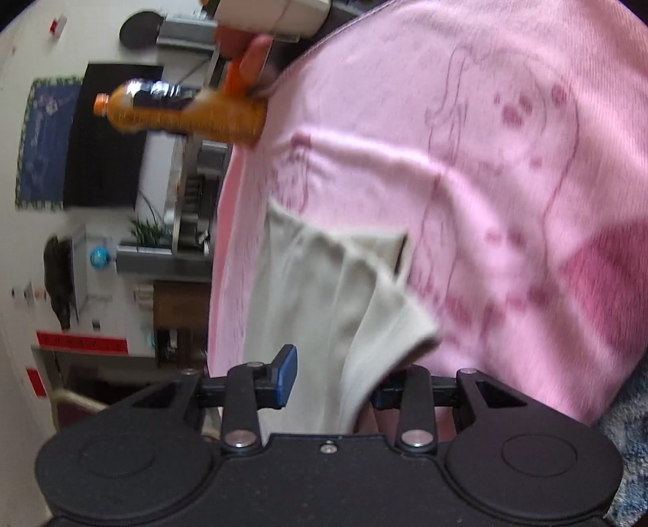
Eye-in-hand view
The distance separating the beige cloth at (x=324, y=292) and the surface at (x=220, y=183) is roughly 220.6 centimetres.
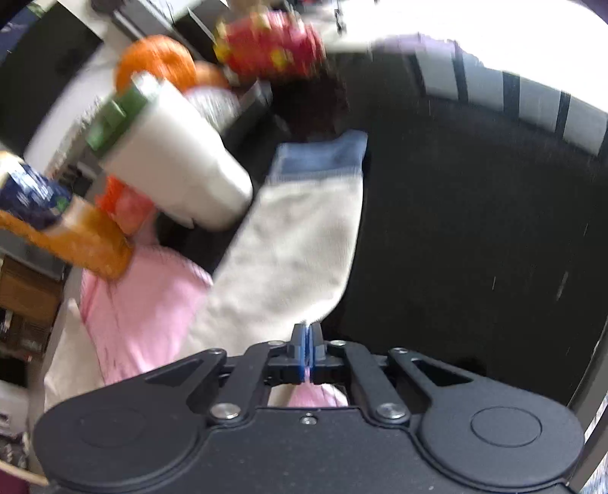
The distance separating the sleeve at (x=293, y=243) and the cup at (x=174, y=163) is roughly 11.0 centimetres.
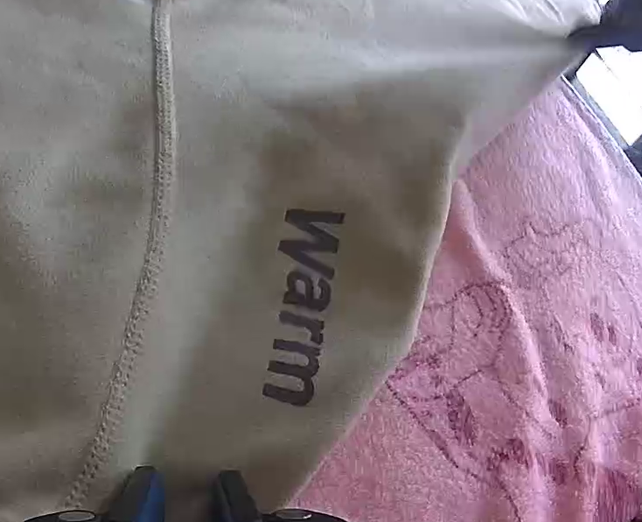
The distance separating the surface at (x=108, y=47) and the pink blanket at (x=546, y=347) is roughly 18.8 centimetres.
